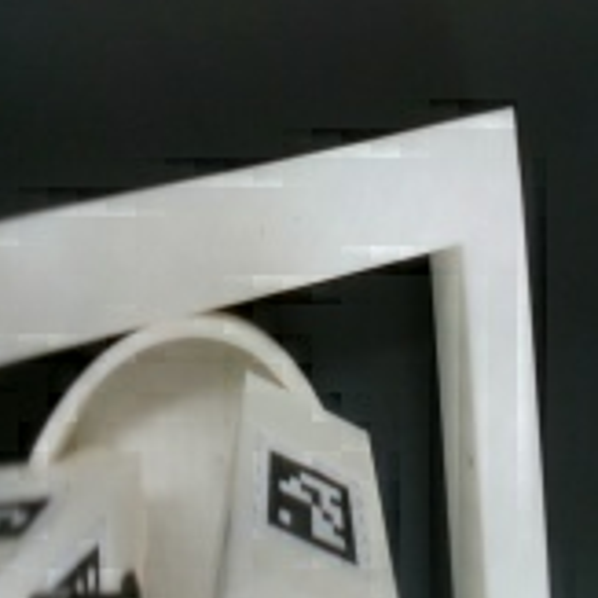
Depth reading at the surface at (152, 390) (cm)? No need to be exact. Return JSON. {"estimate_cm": 17}
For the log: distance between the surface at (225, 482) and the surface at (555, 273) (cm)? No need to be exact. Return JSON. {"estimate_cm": 12}
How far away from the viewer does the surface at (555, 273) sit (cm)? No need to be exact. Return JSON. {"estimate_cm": 20}
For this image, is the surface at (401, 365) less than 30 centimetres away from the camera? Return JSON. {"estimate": true}
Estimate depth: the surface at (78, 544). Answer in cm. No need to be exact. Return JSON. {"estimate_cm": 13}
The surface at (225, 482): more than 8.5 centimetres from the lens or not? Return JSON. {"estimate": true}
